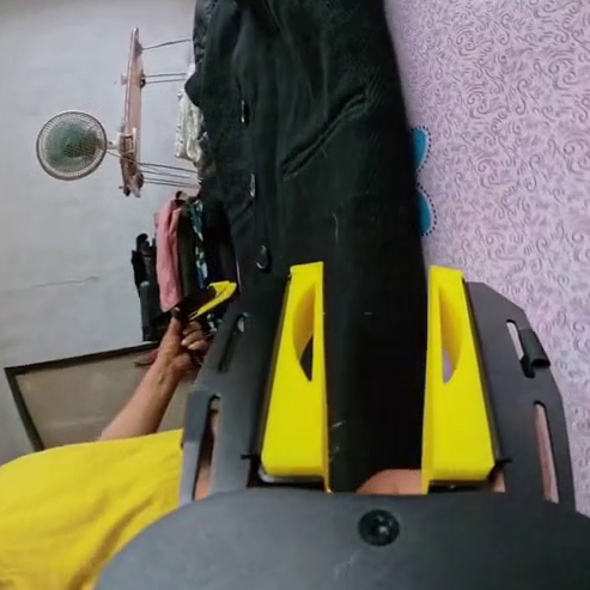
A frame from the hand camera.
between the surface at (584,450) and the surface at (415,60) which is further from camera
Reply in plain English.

Probably the surface at (415,60).

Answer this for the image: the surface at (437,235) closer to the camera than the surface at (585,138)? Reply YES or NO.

NO

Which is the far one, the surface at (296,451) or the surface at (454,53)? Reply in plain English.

The surface at (454,53) lies farther out.

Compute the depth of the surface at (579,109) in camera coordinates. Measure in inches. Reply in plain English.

About 3.5 in.

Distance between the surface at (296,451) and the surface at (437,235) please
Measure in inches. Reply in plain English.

Somewhere around 6.6 in.

